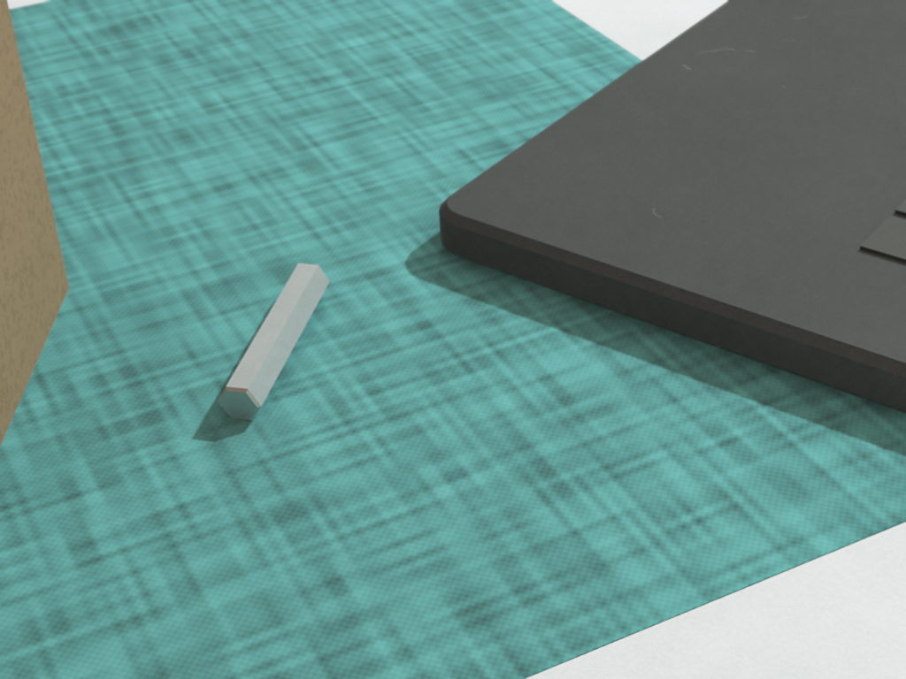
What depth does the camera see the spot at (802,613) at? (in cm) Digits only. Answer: 27.3
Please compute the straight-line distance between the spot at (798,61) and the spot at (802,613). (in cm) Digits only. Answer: 20.3
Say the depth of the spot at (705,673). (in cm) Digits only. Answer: 26.3
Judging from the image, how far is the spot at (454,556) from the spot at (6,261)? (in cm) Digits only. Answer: 11.6
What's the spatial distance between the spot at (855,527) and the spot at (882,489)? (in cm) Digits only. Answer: 1.3
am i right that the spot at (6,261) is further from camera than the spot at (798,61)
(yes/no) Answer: No
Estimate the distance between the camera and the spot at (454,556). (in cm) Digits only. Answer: 28.9
